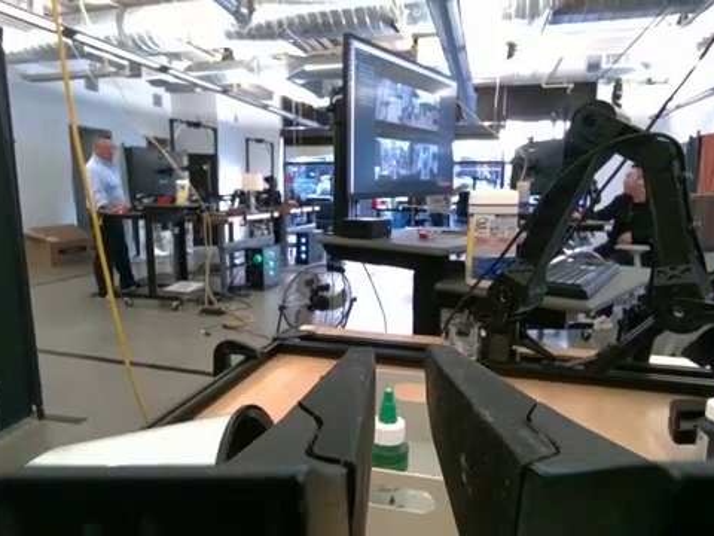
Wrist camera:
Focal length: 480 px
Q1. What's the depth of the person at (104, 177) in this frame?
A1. Approx. 422.1 centimetres

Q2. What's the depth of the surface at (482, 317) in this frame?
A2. Approx. 74.4 centimetres

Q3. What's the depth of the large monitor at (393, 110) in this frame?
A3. Approx. 137.1 centimetres

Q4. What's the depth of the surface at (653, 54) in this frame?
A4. Approx. 441.6 centimetres

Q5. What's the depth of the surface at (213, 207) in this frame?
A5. Approx. 438.3 centimetres

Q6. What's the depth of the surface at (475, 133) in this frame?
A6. Approx. 455.4 centimetres

